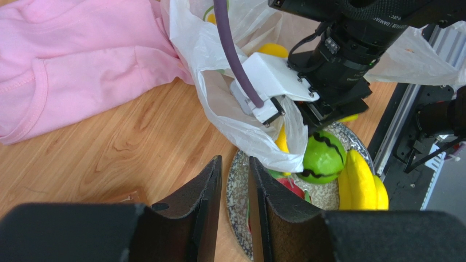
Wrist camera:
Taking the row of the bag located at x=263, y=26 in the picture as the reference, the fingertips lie below it.
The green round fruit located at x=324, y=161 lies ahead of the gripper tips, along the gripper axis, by 0.105 m.
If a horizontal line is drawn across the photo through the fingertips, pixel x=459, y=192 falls below it.
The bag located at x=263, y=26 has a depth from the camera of 0.410 m.
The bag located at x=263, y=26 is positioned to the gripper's right.
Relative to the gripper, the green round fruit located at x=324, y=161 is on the right.
